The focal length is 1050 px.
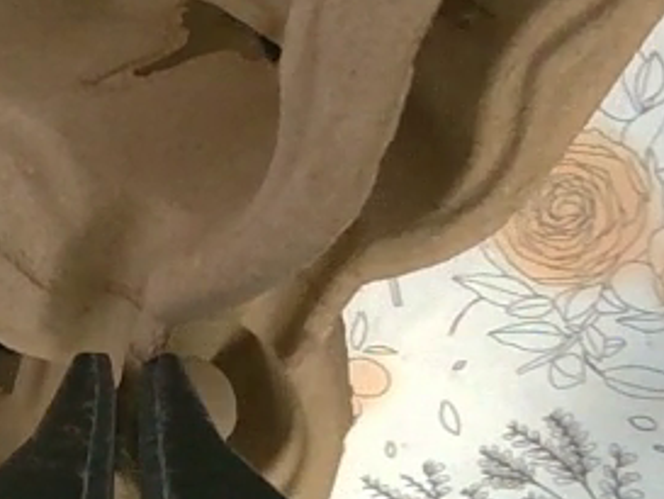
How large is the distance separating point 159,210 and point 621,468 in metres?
0.18

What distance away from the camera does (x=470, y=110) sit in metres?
0.16

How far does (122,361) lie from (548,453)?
0.559 ft

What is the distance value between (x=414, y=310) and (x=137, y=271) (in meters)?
0.14

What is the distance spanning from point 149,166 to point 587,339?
0.525ft

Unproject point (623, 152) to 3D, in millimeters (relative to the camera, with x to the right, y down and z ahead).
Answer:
(66, -23, 255)

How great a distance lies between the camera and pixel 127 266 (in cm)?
13.5

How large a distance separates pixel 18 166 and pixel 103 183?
0.01 m

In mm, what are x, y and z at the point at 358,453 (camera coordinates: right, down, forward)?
(6, 54, 281)

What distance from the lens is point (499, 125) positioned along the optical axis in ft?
0.52

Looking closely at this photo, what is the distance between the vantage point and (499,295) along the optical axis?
0.27 meters

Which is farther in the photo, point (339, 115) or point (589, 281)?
point (589, 281)

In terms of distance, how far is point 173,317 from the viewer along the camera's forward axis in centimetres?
13.3

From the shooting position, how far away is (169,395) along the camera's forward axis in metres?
0.12

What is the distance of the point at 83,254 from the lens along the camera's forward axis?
134mm

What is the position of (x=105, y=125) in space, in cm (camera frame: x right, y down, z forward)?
(-3.2, -1.7, 14.3)

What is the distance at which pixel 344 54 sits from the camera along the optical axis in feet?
0.38

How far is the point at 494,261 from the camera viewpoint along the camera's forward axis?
0.26 metres

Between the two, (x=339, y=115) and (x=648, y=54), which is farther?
(x=648, y=54)

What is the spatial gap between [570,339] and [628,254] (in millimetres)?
25
